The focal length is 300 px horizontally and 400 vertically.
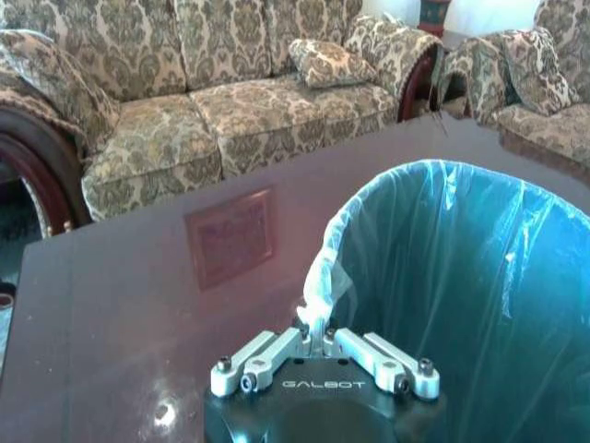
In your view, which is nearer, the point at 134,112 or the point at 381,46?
the point at 134,112

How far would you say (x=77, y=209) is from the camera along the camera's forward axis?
116.8 cm

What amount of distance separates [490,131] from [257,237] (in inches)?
44.74

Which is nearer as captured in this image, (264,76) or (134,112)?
(134,112)

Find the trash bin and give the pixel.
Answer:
(479, 276)

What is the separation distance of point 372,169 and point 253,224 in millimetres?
480

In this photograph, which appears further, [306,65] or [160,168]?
[306,65]

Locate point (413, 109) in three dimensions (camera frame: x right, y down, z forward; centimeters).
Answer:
(73.2, -54.6, 190.1)

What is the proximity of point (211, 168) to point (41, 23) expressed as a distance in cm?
90.7

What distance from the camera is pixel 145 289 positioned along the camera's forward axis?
67.9 cm

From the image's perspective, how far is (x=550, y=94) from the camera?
1610mm

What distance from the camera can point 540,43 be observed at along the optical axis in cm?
167.6

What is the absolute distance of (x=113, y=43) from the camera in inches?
58.40

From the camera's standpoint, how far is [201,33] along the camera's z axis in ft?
5.47

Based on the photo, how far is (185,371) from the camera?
54.4cm

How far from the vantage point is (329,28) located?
2.02 meters

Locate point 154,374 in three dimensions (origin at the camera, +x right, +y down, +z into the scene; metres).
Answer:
(-0.260, 0.204, 0.540)

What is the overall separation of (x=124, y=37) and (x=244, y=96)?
0.63 meters
